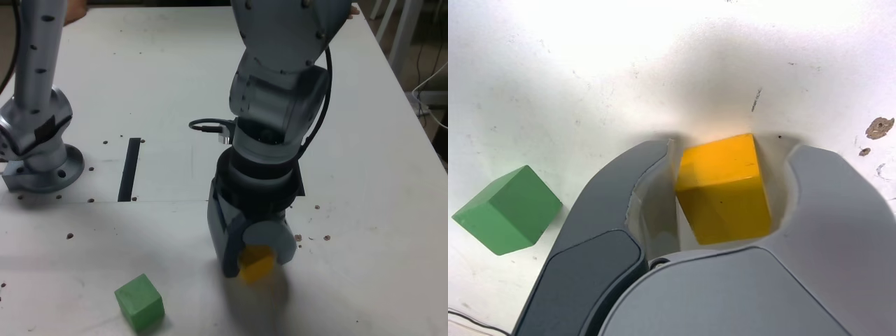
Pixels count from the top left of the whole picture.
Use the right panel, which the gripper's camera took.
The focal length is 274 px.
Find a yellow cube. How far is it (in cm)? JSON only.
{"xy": [724, 189], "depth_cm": 12.0}
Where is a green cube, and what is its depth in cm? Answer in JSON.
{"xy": [509, 209], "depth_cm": 16.7}
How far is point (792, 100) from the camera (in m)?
0.138
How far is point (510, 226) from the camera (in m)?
0.166
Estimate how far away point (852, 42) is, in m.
0.120
